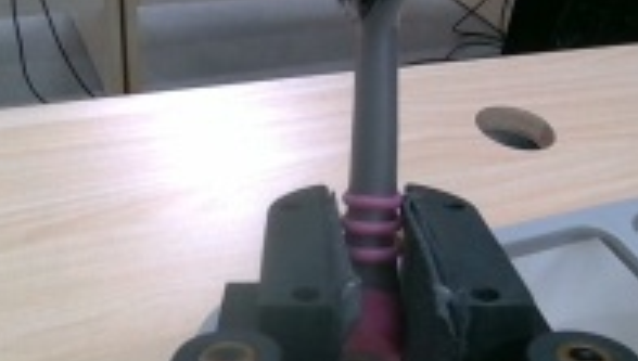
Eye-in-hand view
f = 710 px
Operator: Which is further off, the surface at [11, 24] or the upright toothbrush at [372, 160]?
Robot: the surface at [11, 24]
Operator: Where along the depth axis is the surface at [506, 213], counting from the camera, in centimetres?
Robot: The camera is 37.0 cm from the surface at [506, 213].
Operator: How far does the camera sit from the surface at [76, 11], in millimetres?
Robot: Approximately 1395 mm.
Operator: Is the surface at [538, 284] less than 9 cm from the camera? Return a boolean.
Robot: false
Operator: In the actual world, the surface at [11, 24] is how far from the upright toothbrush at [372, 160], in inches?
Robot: I'd say 58.6 in.
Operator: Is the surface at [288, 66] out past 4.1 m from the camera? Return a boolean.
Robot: false
